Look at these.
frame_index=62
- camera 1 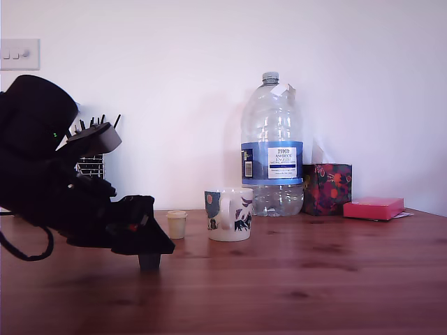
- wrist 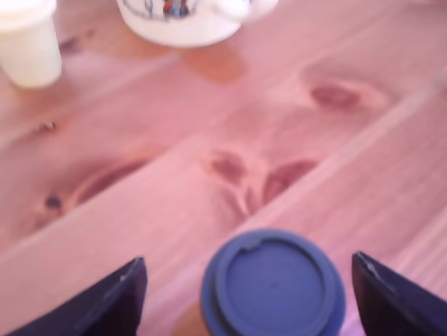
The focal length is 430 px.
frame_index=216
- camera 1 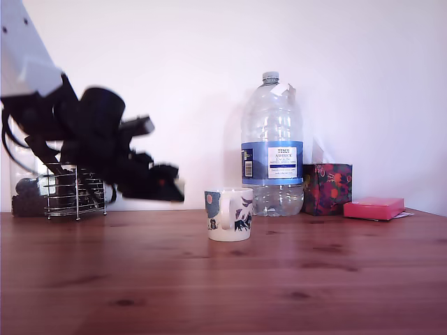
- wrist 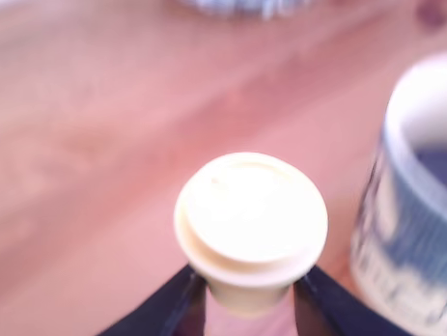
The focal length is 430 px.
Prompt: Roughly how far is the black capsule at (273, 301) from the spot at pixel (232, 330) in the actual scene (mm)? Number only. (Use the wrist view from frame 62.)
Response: 12

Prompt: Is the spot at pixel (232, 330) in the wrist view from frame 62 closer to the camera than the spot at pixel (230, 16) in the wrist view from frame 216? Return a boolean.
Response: True

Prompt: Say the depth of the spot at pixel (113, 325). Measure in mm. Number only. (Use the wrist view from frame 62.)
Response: 102

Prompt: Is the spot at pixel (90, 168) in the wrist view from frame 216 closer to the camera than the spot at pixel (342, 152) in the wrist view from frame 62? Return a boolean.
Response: False

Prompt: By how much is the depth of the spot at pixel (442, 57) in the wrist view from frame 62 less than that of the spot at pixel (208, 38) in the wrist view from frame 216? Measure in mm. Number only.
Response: 80

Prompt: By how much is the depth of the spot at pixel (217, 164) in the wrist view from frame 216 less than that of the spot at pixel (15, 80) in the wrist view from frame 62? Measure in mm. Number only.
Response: 91

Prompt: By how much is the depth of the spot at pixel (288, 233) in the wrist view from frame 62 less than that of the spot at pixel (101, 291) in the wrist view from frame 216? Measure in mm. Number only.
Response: 75

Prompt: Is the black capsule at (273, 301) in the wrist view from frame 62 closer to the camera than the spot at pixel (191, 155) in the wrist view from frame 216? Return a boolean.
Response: True

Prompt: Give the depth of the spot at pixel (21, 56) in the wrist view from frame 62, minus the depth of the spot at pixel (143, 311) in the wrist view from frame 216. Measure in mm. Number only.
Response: 96

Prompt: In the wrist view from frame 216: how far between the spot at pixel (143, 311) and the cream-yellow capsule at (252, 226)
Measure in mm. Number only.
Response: 31

